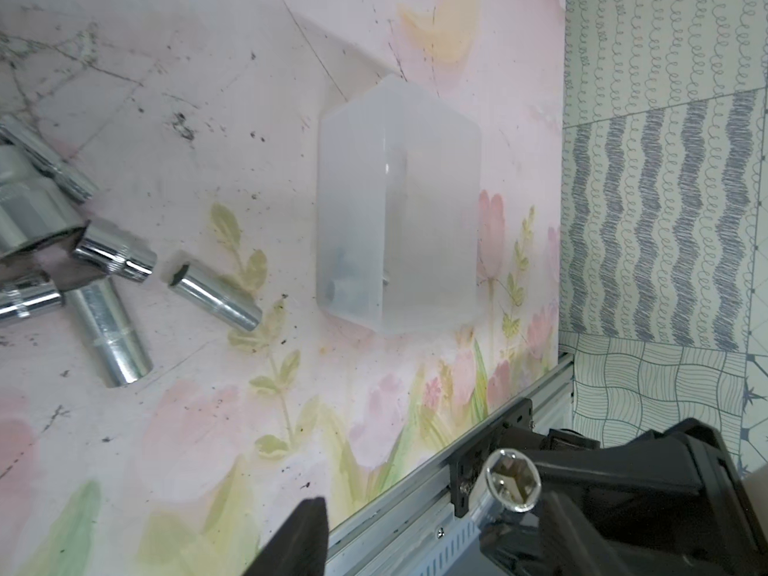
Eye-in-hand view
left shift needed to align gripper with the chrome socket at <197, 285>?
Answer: yes
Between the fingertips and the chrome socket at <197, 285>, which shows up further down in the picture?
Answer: the fingertips
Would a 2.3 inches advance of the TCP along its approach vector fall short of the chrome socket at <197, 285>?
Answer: yes
